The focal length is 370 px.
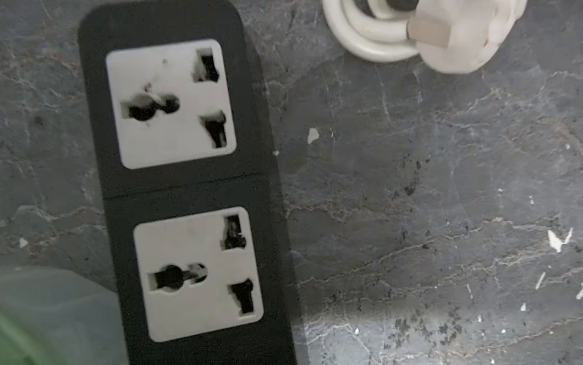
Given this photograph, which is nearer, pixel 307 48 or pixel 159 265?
pixel 159 265

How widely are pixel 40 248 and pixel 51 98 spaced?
2.04 inches

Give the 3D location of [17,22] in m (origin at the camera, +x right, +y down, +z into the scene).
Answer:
(-0.097, -0.053, 0.167)

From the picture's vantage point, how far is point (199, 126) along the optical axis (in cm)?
12.5

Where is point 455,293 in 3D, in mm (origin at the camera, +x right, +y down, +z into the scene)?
(67, 43, 138)

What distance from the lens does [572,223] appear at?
0.136 metres

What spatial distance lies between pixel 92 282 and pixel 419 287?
0.401ft

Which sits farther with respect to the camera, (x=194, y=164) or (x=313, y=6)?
(x=313, y=6)

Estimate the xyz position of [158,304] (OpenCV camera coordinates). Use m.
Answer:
(-0.038, 0.035, 0.120)

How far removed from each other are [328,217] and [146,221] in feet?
0.204

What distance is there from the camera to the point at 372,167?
0.148m

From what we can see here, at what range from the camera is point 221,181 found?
0.123m

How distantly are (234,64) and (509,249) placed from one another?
0.123 m

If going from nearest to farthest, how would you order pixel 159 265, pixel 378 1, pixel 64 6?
1. pixel 159 265
2. pixel 378 1
3. pixel 64 6

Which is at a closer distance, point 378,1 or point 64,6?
point 378,1

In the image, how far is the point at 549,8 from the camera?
14.7 cm

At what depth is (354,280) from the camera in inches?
5.65

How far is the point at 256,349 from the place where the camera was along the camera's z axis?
0.379ft

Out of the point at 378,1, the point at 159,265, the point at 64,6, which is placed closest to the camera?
the point at 159,265

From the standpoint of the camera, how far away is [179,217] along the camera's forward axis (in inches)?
4.82

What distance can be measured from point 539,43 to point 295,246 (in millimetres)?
132

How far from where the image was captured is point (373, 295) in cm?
14.2

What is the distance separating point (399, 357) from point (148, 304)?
92 mm
